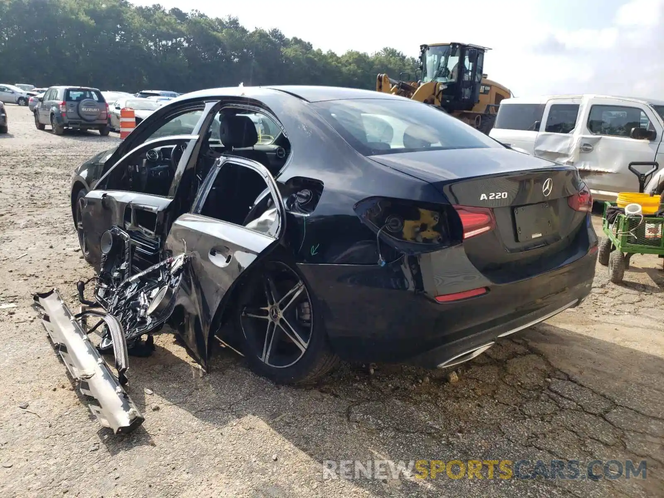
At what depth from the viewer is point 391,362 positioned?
2.59 metres

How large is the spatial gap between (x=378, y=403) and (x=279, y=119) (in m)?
1.68

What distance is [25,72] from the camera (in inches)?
1996

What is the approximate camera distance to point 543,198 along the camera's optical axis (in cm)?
278

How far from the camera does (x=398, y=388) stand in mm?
3039

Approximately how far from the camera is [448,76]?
16094mm

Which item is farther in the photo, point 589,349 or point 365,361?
point 589,349

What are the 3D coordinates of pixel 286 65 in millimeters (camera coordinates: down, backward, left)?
(-24209, -71500, 6004)

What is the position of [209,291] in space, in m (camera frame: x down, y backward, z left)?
(0.24, -3.02, 0.68)

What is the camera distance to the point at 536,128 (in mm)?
9344

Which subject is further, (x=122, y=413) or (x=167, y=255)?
(x=167, y=255)

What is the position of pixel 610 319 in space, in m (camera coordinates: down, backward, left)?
(0.54, -4.19, -2.15)

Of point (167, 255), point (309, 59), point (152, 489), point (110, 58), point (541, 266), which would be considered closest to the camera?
point (152, 489)

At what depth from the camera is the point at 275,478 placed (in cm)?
233

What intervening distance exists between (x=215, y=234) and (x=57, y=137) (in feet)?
59.4

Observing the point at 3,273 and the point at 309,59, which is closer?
the point at 3,273

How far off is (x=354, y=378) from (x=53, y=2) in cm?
6583

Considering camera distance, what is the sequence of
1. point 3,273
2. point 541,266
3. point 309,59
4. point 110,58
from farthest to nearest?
point 309,59 → point 110,58 → point 3,273 → point 541,266

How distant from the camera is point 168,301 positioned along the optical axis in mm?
3193

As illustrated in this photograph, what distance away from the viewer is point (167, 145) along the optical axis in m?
3.98

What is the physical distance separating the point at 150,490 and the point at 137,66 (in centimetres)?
6115

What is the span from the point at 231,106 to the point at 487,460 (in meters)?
2.52

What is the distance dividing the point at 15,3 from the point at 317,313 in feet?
212
